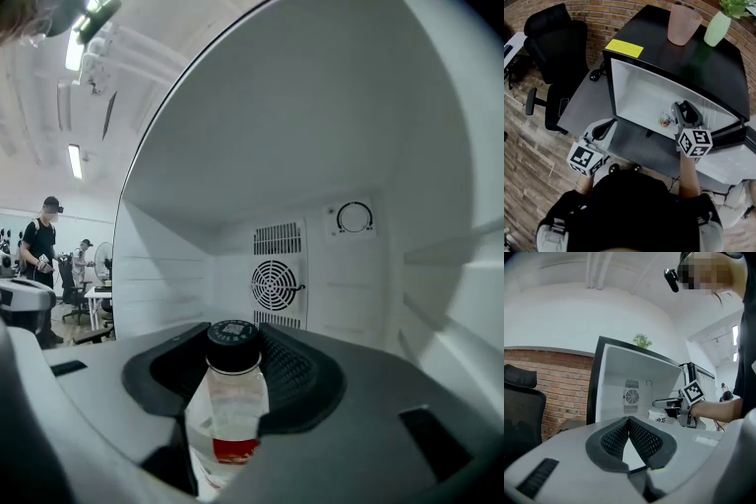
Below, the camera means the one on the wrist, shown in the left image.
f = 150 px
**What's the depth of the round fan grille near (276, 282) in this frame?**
24.1cm

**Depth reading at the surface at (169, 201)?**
21.6cm

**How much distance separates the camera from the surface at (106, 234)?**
279.4cm

